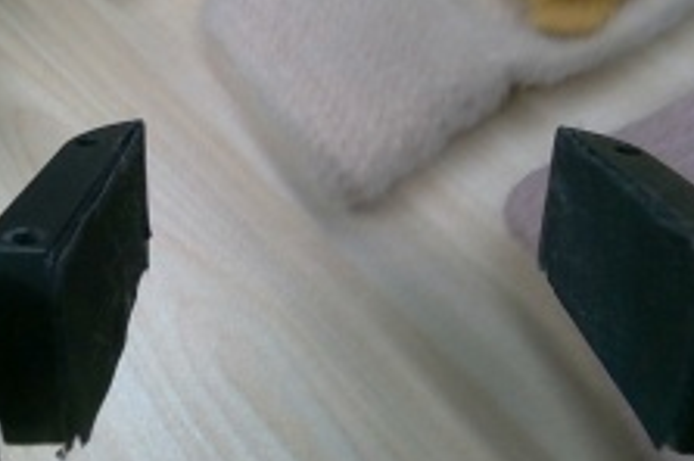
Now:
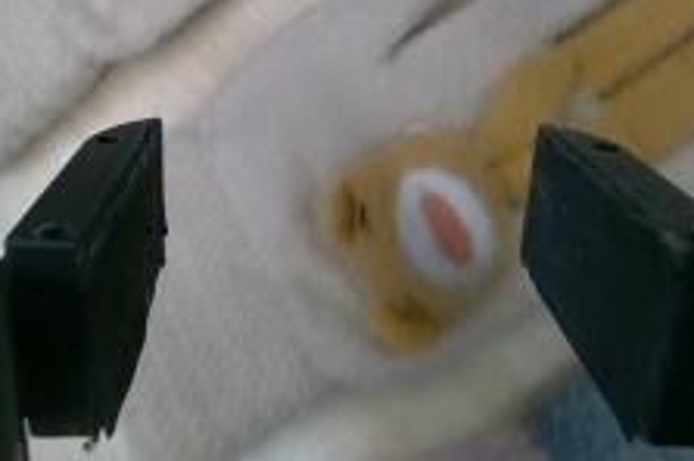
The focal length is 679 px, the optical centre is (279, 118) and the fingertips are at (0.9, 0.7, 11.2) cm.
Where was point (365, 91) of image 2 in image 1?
out of view
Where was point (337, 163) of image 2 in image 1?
out of view
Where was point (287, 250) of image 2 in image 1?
out of view
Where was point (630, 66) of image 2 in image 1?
out of view
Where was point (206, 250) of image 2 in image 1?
out of view
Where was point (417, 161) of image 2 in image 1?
out of view
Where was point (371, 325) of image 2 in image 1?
[536, 19]
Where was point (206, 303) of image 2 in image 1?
[372, 24]
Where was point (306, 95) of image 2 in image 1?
out of view
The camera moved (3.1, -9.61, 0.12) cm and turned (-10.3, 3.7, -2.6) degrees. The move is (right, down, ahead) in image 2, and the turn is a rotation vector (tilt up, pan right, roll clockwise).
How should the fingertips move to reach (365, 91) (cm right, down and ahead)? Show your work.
Same point in image 1: out of view, so can't triangulate
Estimated depth ≈ 17.3 cm
Right of the camera = (x − centre x) × depth / focal length = (365 − 279) × 17.3 / 679 = 2.2 cm
Down from the camera = (y − centre y) × depth / focal length = (91 − 118) × 17.3 / 679 = -0.7 cm
Offset = (right, down, depth) − fingertips = (2.2, -0.7, 17.3) − (0.9, 0.7, 11.2) = (1.3, -1.4, 6.1) cm
Between the fingers? no
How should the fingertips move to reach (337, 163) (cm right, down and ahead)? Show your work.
Same point in image 1: out of view, so can't triangulate
Estimated depth ≈ 16.6 cm
Right of the camera = (x − centre x) × depth / focal length = (337 − 279) × 16.6 / 679 = 1.4 cm
Down from the camera = (y − centre y) × depth / focal length = (163 − 118) × 16.6 / 679 = 1.1 cm
Offset = (right, down, depth) − fingertips = (1.4, 1.1, 16.6) − (0.9, 0.7, 11.2) = (0.5, 0.4, 5.4) cm
Between the fingers? no
